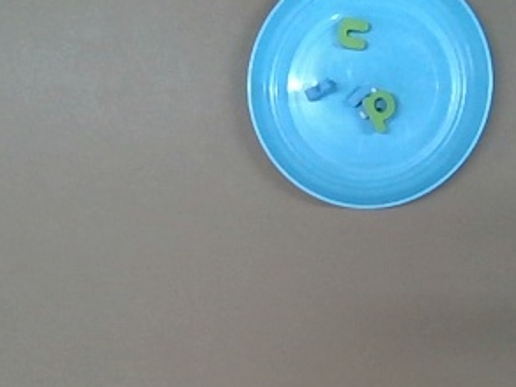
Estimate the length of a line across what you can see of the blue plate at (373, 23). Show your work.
Physical size ≈ 19.9 cm
Opposite edges: (248, 83), (492, 83)
Apparent size = 492 - 248 = 244 px
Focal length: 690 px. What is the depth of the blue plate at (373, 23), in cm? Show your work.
Distance = focal length × physical size / apparent size = 690 × 19.9 / 244 = 56.3 cm
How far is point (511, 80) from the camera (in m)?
0.575
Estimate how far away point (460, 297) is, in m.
0.614
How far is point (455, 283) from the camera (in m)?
0.612
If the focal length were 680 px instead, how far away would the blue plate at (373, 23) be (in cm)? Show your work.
Distance = focal length × physical size / apparent size = 680 × 19.9 / 244 = 55.5 cm
